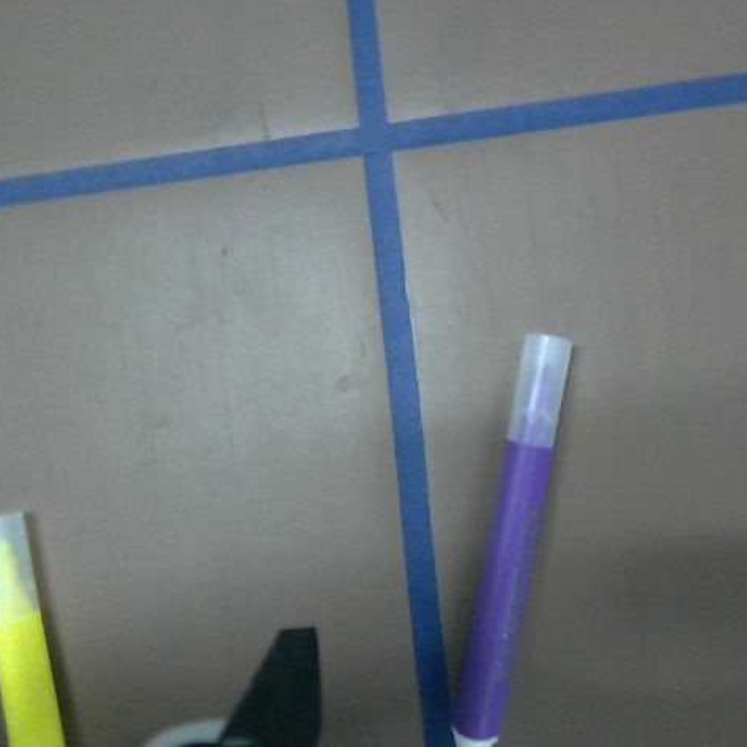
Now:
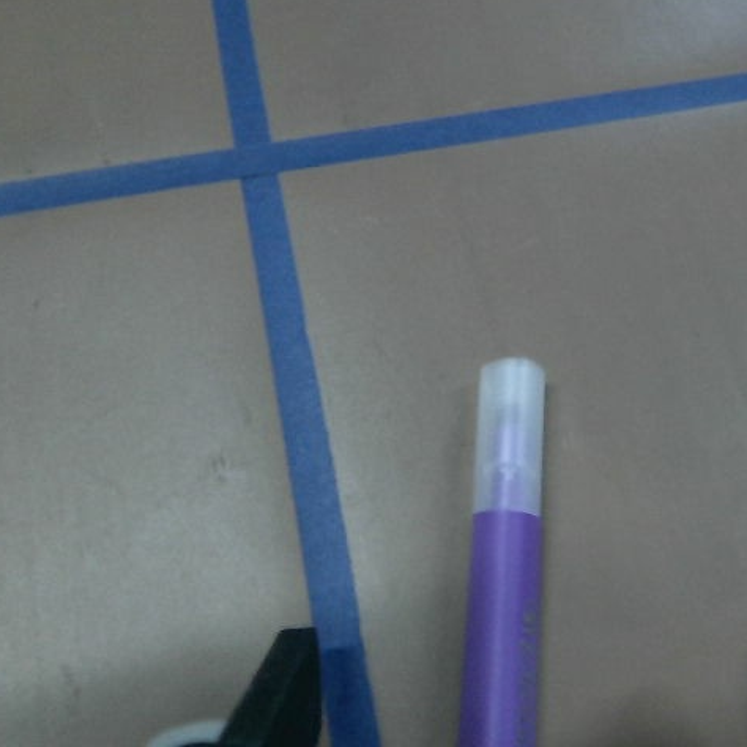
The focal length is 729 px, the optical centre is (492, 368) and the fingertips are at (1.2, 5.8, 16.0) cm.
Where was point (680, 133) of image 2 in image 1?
[734, 125]
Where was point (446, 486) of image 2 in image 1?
[494, 412]
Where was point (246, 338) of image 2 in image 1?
[364, 289]
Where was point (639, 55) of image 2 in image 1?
[715, 45]
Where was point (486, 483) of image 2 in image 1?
[516, 422]
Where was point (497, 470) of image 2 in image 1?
[524, 415]
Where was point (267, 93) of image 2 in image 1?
[386, 78]
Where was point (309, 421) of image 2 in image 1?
[404, 357]
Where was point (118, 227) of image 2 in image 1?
[277, 193]
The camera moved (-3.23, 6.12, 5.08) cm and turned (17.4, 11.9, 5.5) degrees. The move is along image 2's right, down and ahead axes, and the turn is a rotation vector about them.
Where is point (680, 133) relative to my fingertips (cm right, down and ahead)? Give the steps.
Match in image 1: (734, 125)
Lens distortion: small
Without the rotation = (734, 125) rotated by (-17.4, -11.9, -5.5) degrees = (554, 347)
Shift in y = 347 - 133 = 214 px
Pixels from centre = 347 - 368 = -21 px
Depth = (focal length · move down - pixels from centre · move ahead) / shift = (729 · 6.12 - (-21) · 5.08) / 214 = (4461.48 - (-106.68)) / 214 = 4568.16 / 214 = 21.3 cm
Right of the camera = (x - centre x) · depth / focal length = (680 - 492) · 21.3 / 729 = 5.5 cm
Down from the camera = (y - centre y) · depth / focal length = (133 - 368) · 21.3 / 729 = -6.9 cm
From the fingertips = (right, down, depth) - fingertips = (5.5, -6.9, 21.3) - (1.2, 5.8, 16.0) = (4.3, -12.7, 5.3) cm
If I closed now, would that point be between the fingertips? no
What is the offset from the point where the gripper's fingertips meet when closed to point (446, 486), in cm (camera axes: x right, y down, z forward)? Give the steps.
Match in image 1: (494, 412)
Lens distortion: small
Without the rotation = (494, 412) rotated by (-17.4, -11.9, -5.5) degrees = (350, 657)
Shift in y = 657 - 486 = 171 px
Pixels from centre = 657 - 368 = 289 px
Depth = (focal length · move down - pixels from centre · move ahead) / shift = (729 · 6.12 - 289 · 5.08) / 171 = (4461.48 - 1468.12) / 171 = 2993.36 / 171 = 17.5 cm
Right of the camera = (x - centre x) · depth / focal length = (446 - 492) · 17.5 / 729 = -1.1 cm
Down from the camera = (y - centre y) · depth / focal length = (486 - 368) · 17.5 / 729 = 2.8 cm
From the fingertips = (right, down, depth) - fingertips = (-1.1, 2.8, 17.5) - (1.2, 5.8, 16.0) = (-2.3, -3.0, 1.5) cm
If I closed now, would that point be between the fingertips? no
